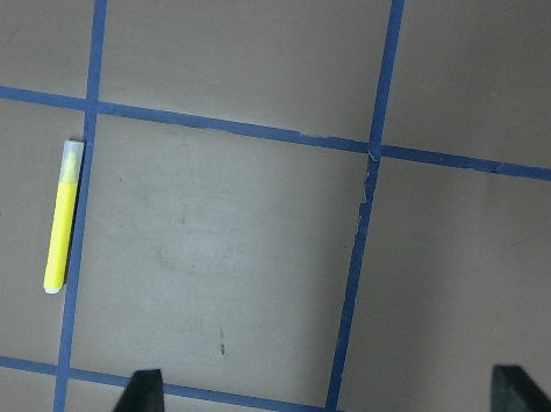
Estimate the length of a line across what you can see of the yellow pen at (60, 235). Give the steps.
Actual span ≈ 13.3 cm
Opposite edges: (52, 292), (74, 140)
Apparent span = √((74 - 52)² + (292 - 140)²) = 154 px
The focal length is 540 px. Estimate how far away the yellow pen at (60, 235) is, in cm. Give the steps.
Depth = focal length · actual span / apparent span = 540 · 13.3 / 154 = 46.6 cm
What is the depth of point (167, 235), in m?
0.466
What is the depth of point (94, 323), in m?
0.479
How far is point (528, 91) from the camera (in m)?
0.439
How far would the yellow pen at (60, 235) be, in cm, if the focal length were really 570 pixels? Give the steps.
Depth = focal length · actual span / apparent span = 570 · 13.3 / 154 = 49.2 cm
